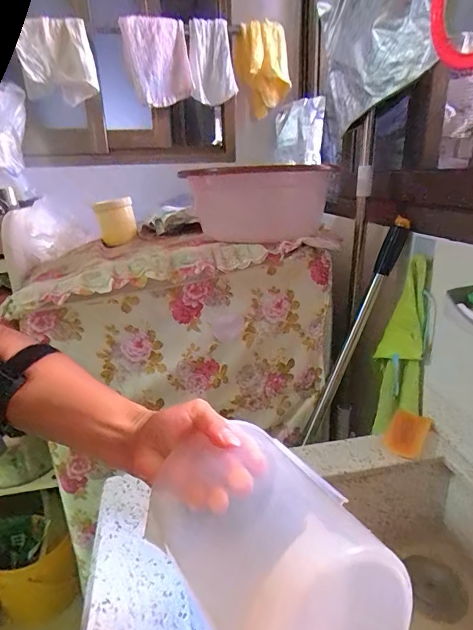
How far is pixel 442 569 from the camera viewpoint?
638 mm

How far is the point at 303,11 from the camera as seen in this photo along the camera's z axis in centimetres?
102.1

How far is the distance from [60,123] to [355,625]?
1.24 metres

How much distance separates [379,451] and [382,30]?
661 millimetres

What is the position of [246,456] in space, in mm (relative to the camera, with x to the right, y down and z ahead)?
(7, 106, 295)

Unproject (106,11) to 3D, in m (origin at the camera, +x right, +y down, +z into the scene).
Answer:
(-0.313, -0.734, 0.949)

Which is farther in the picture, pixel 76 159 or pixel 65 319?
pixel 76 159

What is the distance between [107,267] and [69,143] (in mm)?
652

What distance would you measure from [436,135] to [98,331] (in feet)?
2.41

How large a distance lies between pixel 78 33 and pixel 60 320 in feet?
2.38

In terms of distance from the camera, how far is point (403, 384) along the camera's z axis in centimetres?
73.4

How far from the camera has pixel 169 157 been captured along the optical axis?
3.809 ft

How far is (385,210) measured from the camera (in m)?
0.81

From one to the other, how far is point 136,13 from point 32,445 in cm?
108.6

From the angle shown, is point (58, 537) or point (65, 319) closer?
point (65, 319)

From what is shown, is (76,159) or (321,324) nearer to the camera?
(321,324)

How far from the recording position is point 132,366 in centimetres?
70.3

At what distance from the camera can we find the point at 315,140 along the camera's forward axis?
101.7cm

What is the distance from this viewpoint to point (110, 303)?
663 mm

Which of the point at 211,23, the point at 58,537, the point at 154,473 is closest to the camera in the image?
the point at 154,473

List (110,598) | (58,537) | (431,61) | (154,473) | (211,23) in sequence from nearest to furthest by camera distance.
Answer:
1. (154,473)
2. (110,598)
3. (431,61)
4. (211,23)
5. (58,537)

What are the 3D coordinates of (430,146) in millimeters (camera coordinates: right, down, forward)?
(400, -348, 811)

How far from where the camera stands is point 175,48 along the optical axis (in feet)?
3.17
